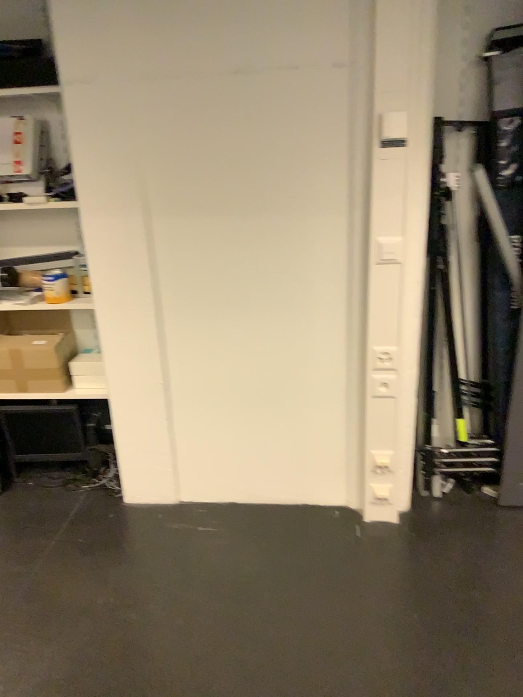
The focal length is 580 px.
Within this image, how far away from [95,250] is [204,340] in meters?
0.52

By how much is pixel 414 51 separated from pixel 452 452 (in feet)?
5.43

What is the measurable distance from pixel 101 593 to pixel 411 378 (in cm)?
132

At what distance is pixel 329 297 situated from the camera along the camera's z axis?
2096 mm

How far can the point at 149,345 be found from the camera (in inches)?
87.8

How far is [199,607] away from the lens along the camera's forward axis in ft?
6.33

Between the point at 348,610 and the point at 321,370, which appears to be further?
the point at 321,370

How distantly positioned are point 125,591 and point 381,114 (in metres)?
1.81

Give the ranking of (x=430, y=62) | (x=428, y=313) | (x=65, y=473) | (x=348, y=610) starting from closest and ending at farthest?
(x=430, y=62) → (x=348, y=610) → (x=428, y=313) → (x=65, y=473)

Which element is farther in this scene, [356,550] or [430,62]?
[356,550]

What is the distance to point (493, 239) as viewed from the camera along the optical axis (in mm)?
2172

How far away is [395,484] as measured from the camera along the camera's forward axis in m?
2.31

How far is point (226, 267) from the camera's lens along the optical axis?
2107 mm

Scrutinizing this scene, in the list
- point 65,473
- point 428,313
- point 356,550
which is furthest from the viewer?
point 65,473

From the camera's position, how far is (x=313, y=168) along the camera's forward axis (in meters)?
1.95

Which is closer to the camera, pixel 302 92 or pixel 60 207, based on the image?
pixel 302 92

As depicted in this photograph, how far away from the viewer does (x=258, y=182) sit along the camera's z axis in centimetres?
199

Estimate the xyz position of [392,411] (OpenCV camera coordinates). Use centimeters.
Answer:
(50, 27, 219)

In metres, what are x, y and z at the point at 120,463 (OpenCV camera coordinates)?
(-0.59, 0.51, 2.43)

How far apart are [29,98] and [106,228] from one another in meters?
0.67

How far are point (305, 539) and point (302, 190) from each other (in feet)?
4.28

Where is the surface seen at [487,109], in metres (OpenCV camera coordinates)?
(0.80, -0.82, 2.03)

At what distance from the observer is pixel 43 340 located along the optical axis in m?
2.48
